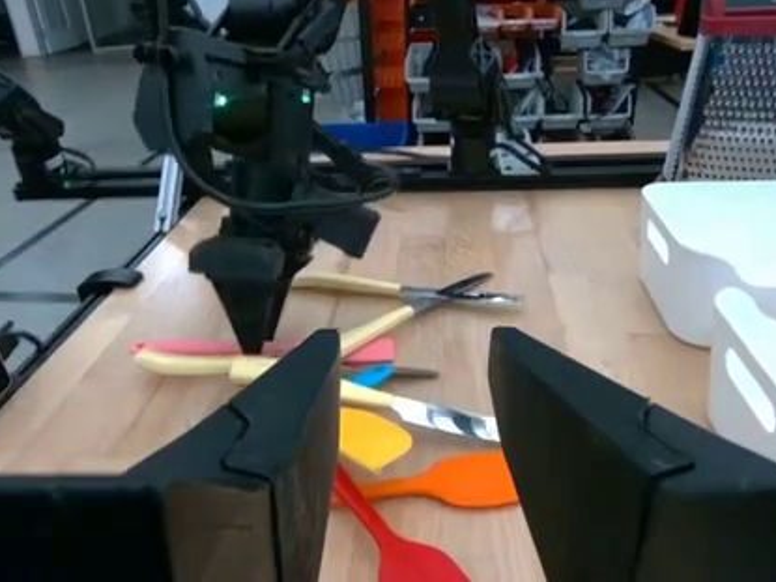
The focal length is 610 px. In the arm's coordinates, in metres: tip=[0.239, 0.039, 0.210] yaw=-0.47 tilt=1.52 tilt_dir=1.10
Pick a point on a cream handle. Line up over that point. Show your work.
Cream handle: pixel (358, 395)
Going straight down, the gripper lands: below the image
Gap right in the image ~ -0.028 m
Gap up in the image ~ 0.238 m
Image right, in the arm's axes = (cos(yaw), sin(yaw)) = (cos(-0.47), sin(-0.47)) = (0.892, -0.453)
Image up, in the arm's axes = (-sin(yaw), cos(yaw)) = (0.453, 0.892)
Move = gap right * image right + gap up * image up = -0.028 * (0.892, -0.453) + 0.238 * (0.453, 0.892) = (0.083, 0.225) m
Goal = tip + move = (0.239, 0.039) + (0.083, 0.225) = (0.322, 0.264) m
Distance to move = sqrt(0.083**2 + 0.225**2) = 0.240 m
Lined up before the move (within 0.02 m)? 0.240 >= 0.02, so no
